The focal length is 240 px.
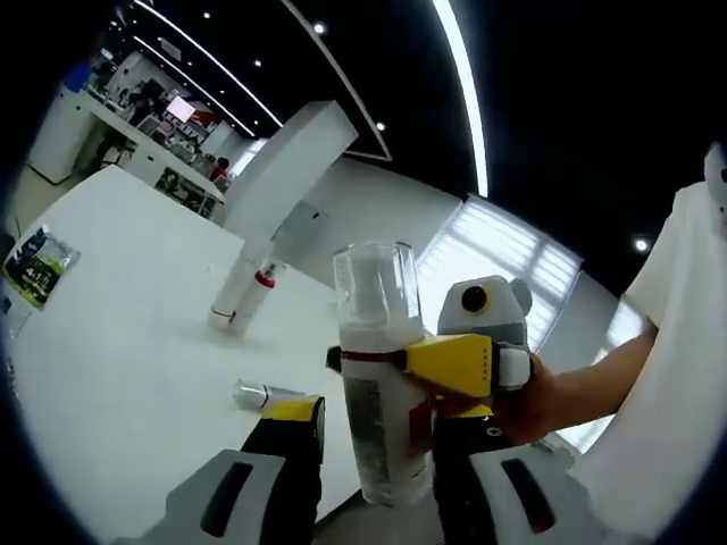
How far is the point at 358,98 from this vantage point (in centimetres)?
222.3

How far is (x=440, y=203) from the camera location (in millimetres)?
2940

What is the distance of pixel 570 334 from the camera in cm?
199.9

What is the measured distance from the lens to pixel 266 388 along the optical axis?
11.44 inches

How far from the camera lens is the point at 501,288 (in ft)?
0.576

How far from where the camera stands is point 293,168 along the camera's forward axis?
2527 mm

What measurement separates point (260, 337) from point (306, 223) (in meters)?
3.270

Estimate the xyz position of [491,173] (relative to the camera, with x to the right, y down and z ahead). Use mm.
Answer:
(1386, -1363, 2382)

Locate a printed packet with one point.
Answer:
(34, 265)

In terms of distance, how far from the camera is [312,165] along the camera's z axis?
2.687 metres

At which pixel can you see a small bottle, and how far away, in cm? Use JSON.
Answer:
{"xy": [265, 394], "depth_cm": 28.1}

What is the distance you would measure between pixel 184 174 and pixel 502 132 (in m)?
3.157

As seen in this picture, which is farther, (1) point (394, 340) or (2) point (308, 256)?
(2) point (308, 256)

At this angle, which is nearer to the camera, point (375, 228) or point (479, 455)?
point (479, 455)

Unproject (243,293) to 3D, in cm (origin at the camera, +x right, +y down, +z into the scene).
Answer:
(-22.1, 1.0, 36.3)

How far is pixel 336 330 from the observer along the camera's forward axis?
92.1 centimetres

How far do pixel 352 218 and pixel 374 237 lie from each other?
477 millimetres

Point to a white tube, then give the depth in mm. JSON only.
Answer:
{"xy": [233, 298], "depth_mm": 353}

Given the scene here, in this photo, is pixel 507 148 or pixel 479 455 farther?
pixel 507 148

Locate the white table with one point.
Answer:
(126, 341)

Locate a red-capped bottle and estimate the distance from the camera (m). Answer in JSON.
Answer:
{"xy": [258, 288], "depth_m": 0.380}

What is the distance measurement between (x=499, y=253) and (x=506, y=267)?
7.25 inches
